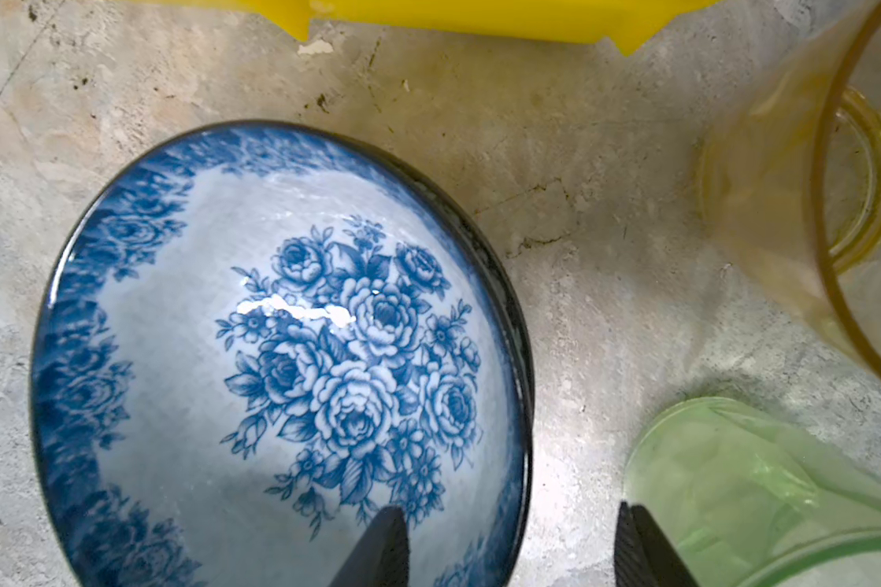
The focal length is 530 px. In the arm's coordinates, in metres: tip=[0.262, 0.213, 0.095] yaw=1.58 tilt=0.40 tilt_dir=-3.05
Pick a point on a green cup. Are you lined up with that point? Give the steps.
Green cup: pixel (838, 585)
Where the gripper would land: (504, 523)
Offset right in the image ~ 0.058 m
Offset up in the image ~ -0.008 m
Image right, in the arm's axes = (cos(yaw), sin(yaw)) = (cos(1.58), sin(1.58)) = (-0.009, 1.000)
Image up, in the arm's axes = (-sin(yaw), cos(yaw)) = (-1.000, -0.009)
Move = offset right * image right + offset up * image up = 0.058 * (-0.009, 1.000) + (-0.008) * (-1.000, -0.009) = (0.007, 0.058) m
New position = tip + move = (0.262, 0.213) + (0.007, 0.058) = (0.269, 0.271) m
Length of the move = sqrt(0.007**2 + 0.058**2) = 0.058 m
Lined up (within 0.02 m)? 0.058 >= 0.02, so no
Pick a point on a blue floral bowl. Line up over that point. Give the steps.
Blue floral bowl: pixel (223, 422)
Where the gripper would land: (504, 523)
Offset right in the image ~ -0.081 m
Offset up in the image ~ -0.002 m
Image right, in the arm's axes = (cos(yaw), sin(yaw)) = (cos(1.58), sin(1.58)) = (-0.009, 1.000)
Image up, in the arm's axes = (-sin(yaw), cos(yaw)) = (-1.000, -0.009)
Move = offset right * image right + offset up * image up = -0.081 * (-0.009, 1.000) + (-0.002) * (-1.000, -0.009) = (0.003, -0.081) m
New position = tip + move = (0.262, 0.213) + (0.003, -0.081) = (0.265, 0.132) m
Length of the move = sqrt(0.003**2 + (-0.081)**2) = 0.081 m
Lined up already (within 0.02 m)? 0.081 >= 0.02, so no
